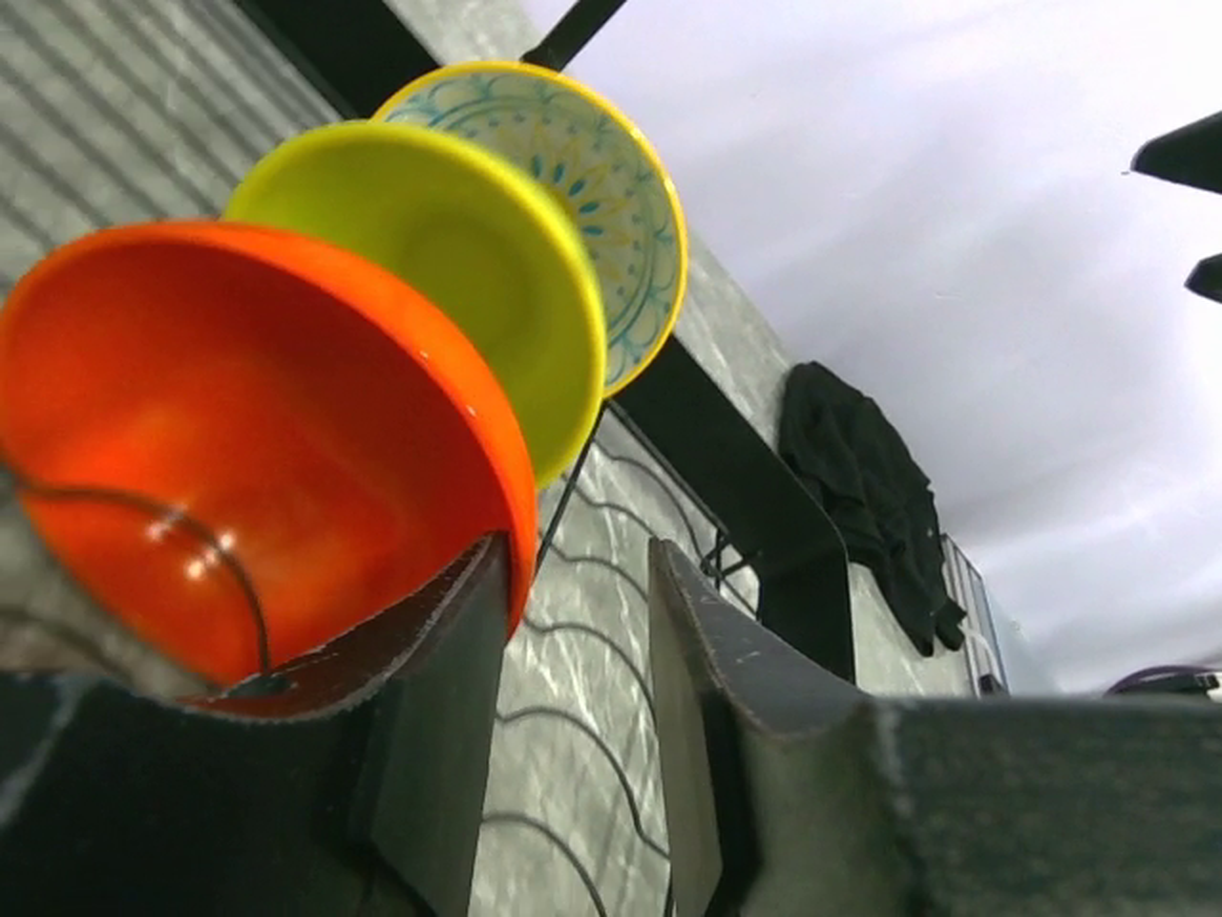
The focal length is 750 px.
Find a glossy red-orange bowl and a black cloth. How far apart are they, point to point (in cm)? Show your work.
Glossy red-orange bowl: at (235, 373), depth: about 16.8 cm
Black cloth: at (837, 440), depth: about 59.3 cm
Difference across the image: about 26.6 cm
Depth difference = 59.3 - 16.8 = 42.5 cm
Straight-line distance = sqrt(difference across the image^2 + depth difference^2) = sqrt(26.6^2 + 42.5^2) = 50.1 cm
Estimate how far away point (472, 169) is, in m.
0.174
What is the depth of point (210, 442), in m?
0.175
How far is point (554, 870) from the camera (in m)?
0.234
